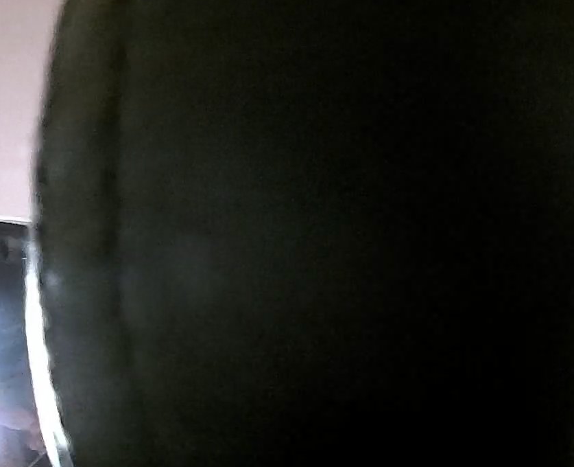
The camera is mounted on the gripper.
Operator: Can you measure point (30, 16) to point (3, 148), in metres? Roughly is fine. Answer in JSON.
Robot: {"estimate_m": 0.5}
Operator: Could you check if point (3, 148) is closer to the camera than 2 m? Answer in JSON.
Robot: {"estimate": true}
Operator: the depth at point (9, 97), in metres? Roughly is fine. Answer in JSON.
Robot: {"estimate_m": 1.3}
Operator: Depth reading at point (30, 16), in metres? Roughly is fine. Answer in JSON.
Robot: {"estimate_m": 1.2}
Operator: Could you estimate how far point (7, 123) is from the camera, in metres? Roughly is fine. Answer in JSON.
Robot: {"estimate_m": 1.3}
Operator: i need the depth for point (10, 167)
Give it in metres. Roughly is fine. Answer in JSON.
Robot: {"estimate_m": 1.3}
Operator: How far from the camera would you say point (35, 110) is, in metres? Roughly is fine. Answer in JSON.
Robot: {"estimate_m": 1.3}
